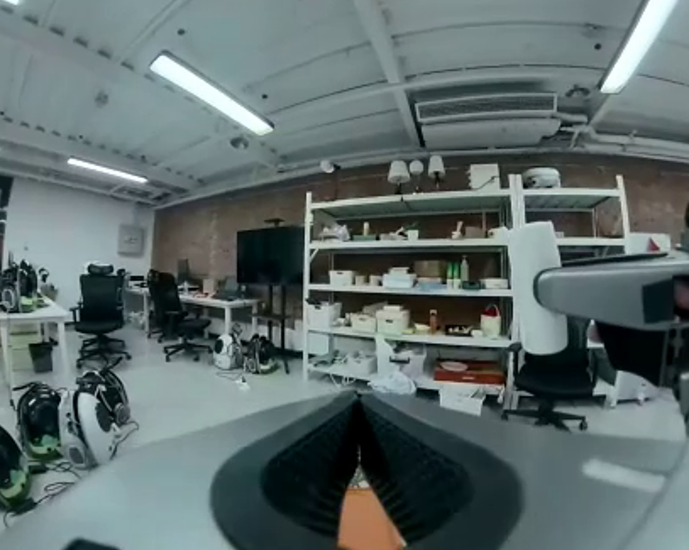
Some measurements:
From the camera's viewpoint, the closer of the spot at pixel column 413, row 327 and the spot at pixel column 212, row 417 is the spot at pixel column 212, row 417.
From where the picture was taken, the spot at pixel column 549, row 68 is about 1.3m away.
The z-distance from the camera to the spot at pixel column 136, row 90 is 1.6m.
Between the spot at pixel column 446, row 351 and the spot at pixel column 412, row 341, the more distant from the lens is the spot at pixel column 446, row 351.
The photo places the spot at pixel column 271, row 356 at a depth of 2.7m.
